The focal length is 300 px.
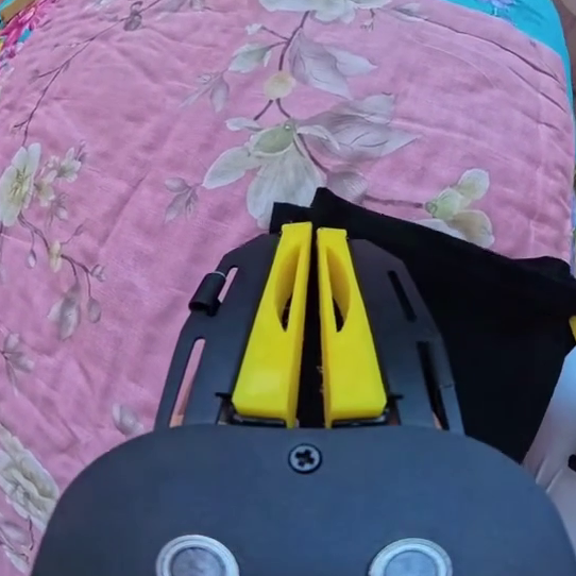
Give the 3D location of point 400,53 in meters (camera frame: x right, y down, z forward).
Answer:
(0.125, -0.261, 0.252)

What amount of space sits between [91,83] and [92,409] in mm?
395

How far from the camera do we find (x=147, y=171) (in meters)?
0.273

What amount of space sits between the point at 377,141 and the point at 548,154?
20.6 centimetres

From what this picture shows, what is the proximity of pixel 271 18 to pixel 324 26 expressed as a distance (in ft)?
0.232

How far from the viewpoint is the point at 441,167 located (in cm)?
24.2

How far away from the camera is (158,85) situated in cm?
27.9

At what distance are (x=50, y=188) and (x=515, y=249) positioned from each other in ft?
1.689

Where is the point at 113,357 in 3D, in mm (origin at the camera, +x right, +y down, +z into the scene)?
(-169, 74, 266)

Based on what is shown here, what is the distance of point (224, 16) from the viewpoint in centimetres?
27.7

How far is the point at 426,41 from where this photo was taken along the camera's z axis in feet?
0.816

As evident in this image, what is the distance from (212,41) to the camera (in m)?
0.276

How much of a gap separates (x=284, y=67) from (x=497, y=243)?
11.35 inches

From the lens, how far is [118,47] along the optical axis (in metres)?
0.290

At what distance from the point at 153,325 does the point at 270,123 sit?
221 millimetres

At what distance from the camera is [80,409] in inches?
10.56

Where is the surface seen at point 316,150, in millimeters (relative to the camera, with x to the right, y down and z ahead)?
(25, -127, 256)

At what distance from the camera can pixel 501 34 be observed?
23.4 cm
